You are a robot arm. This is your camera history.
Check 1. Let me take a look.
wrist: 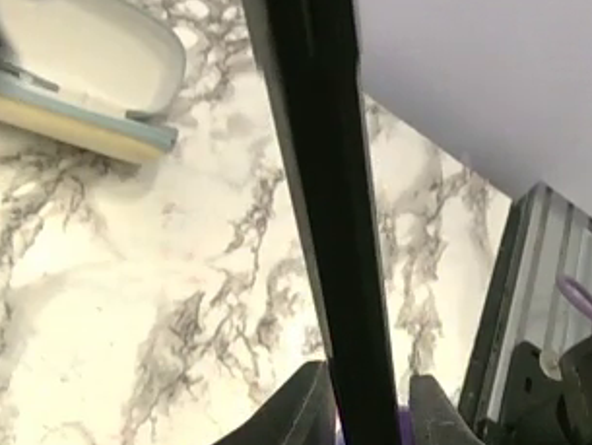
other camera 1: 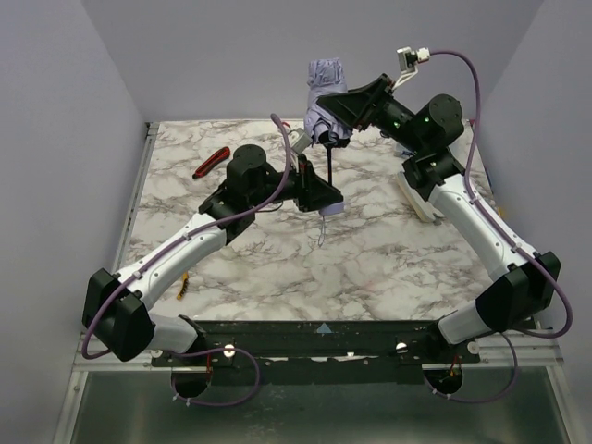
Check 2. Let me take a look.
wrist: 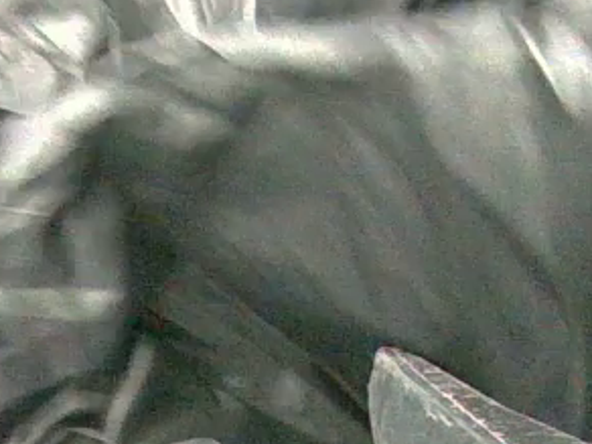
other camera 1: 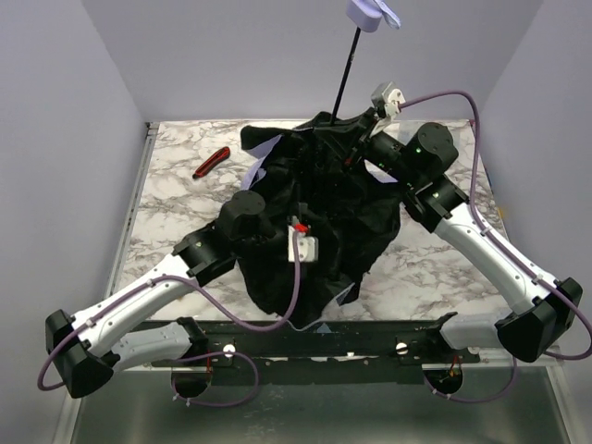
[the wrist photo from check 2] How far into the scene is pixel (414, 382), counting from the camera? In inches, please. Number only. 4.9
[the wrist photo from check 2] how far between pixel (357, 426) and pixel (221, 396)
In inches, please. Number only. 1.4
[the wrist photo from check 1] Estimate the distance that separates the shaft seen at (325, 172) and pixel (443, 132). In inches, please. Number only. 28.5
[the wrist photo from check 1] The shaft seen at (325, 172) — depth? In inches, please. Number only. 2.7
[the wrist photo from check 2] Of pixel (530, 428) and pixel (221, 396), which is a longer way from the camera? pixel (221, 396)
